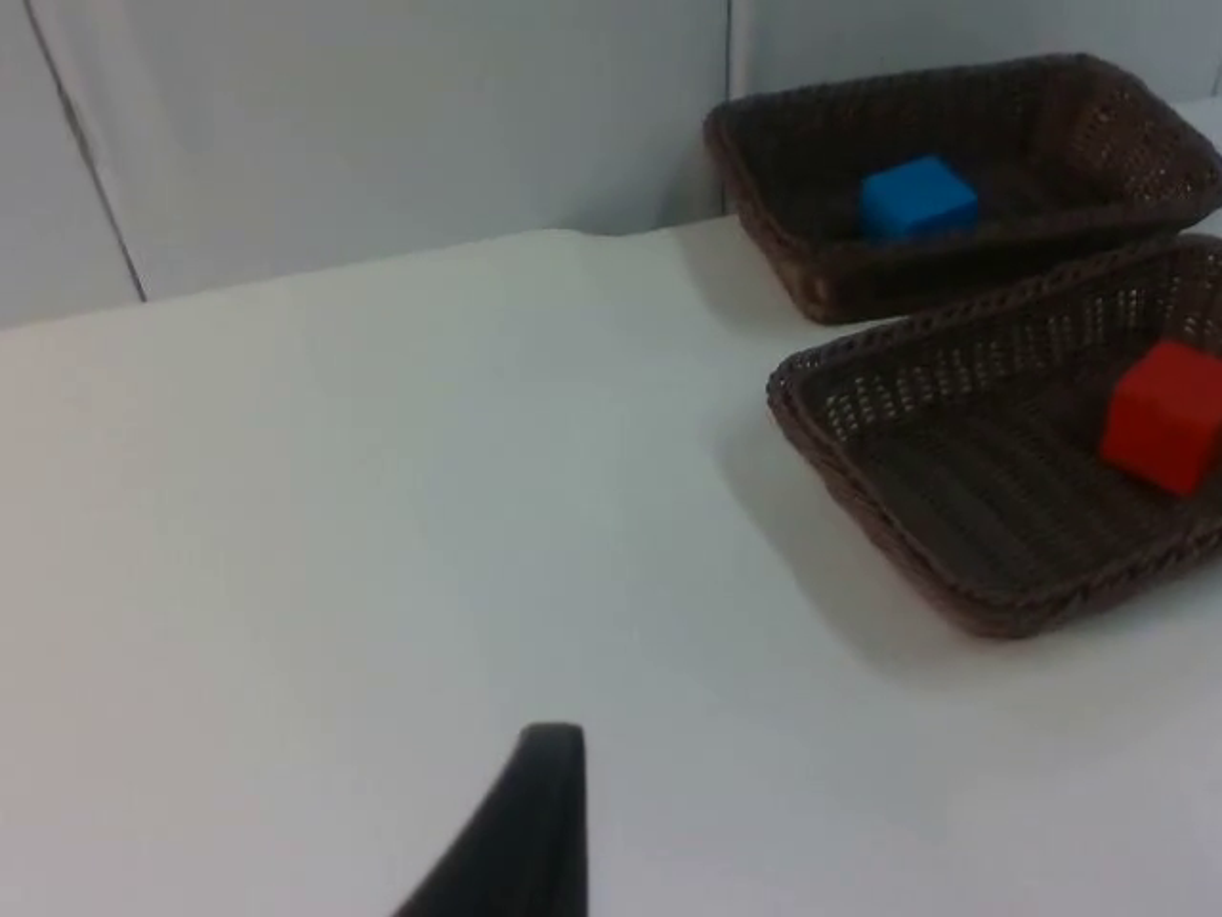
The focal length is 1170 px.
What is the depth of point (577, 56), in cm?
72.2
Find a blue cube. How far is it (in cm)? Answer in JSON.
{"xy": [919, 195], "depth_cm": 68.8}
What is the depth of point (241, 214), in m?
0.72
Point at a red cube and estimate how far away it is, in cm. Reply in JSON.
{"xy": [1159, 419], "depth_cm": 56.1}
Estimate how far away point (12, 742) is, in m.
0.52
